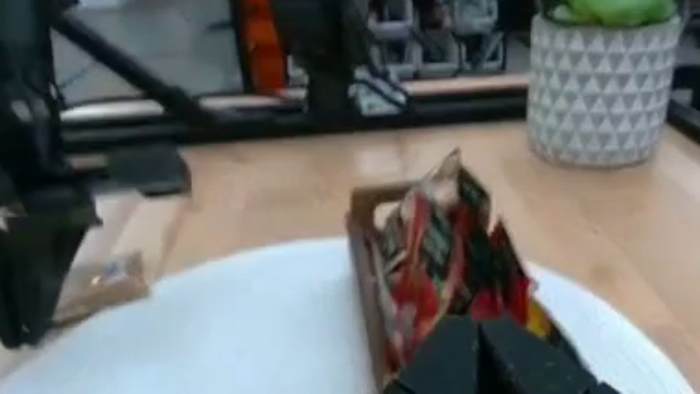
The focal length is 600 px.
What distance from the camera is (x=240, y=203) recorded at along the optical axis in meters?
0.53

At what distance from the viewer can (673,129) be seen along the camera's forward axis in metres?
0.61

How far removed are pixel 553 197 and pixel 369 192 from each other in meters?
0.19

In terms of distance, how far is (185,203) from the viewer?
1.773 ft

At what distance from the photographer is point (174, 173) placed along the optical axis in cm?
32.4

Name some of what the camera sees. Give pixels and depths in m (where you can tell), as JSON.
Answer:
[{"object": "wooden tray", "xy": [369, 291]}, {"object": "potted plant", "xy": [603, 30], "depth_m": 0.482}]

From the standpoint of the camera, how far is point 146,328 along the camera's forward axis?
378 millimetres

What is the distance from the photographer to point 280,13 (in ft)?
2.02

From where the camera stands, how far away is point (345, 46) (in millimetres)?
635

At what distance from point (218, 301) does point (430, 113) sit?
355mm

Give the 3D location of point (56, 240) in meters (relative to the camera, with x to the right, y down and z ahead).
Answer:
(-0.154, 0.024, 0.331)

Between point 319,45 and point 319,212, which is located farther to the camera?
point 319,45

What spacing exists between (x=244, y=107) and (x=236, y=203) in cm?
20.7

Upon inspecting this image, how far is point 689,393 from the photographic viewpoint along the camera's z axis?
27.9 centimetres

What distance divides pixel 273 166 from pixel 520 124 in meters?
0.27

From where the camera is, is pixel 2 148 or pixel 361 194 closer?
pixel 2 148

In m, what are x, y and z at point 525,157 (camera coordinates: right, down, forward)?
(0.173, -0.039, 0.568)
